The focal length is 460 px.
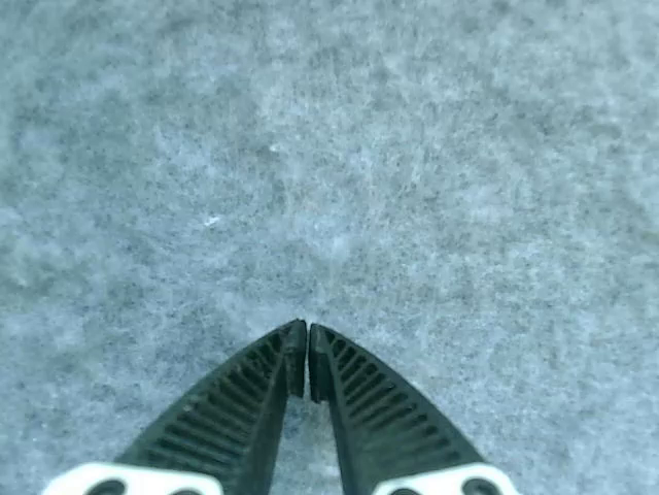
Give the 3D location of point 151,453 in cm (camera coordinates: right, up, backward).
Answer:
(-3.2, -3.5, -7.9)

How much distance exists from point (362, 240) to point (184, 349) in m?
0.061

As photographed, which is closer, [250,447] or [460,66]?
[250,447]

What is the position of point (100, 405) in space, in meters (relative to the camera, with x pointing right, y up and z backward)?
(-0.069, -0.045, -0.133)

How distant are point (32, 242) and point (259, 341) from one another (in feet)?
0.270

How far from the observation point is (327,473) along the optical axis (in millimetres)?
128

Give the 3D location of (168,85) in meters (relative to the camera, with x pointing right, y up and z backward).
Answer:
(-0.054, 0.051, -0.146)

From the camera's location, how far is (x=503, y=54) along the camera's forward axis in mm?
144

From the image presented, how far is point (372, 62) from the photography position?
145 millimetres

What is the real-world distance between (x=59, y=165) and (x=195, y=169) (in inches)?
1.66

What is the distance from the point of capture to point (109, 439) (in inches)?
5.18

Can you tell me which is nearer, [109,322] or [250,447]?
[250,447]

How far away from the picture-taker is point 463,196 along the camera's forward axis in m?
0.139

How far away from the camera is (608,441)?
0.420 ft

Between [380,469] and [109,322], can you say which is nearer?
[380,469]

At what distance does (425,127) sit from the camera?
142 mm

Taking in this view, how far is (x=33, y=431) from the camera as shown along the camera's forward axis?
0.435ft

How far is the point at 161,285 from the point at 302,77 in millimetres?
77

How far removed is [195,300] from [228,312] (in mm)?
10

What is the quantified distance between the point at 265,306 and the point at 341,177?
1.76 inches

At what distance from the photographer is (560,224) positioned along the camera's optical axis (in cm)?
13.7
